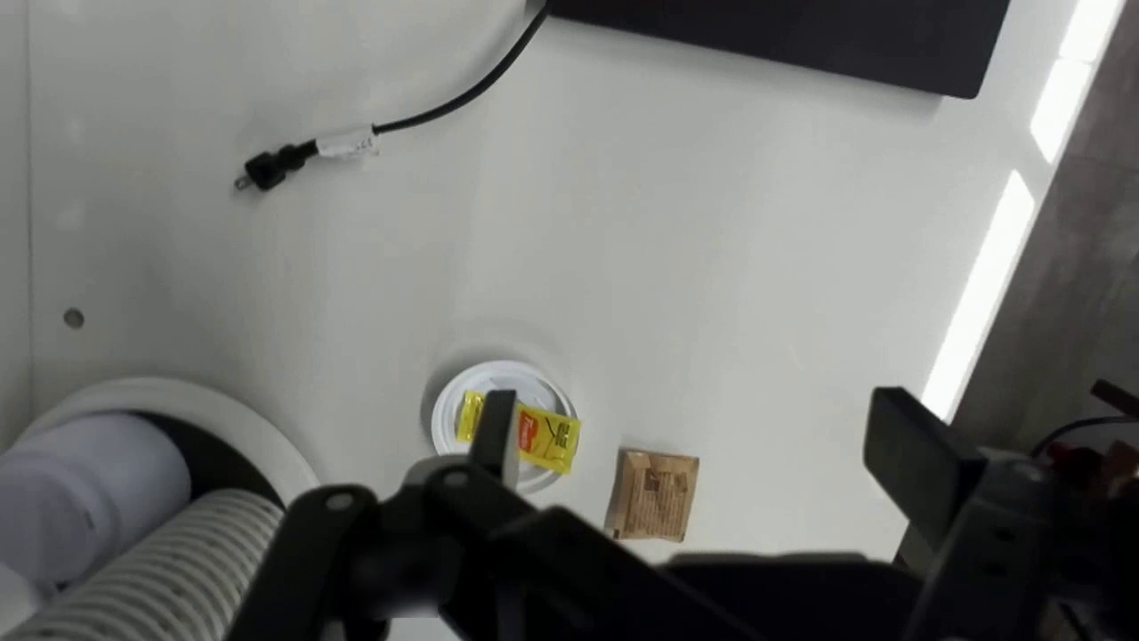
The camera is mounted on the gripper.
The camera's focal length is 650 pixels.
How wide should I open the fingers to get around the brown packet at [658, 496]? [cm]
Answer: 5.1cm
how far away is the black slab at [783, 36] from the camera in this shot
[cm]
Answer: 33.3cm
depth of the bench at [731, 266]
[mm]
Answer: 378mm
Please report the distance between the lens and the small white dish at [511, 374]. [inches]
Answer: 15.6in
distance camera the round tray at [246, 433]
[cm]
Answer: 41.9cm
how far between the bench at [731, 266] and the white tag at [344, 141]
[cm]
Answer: 23.4cm
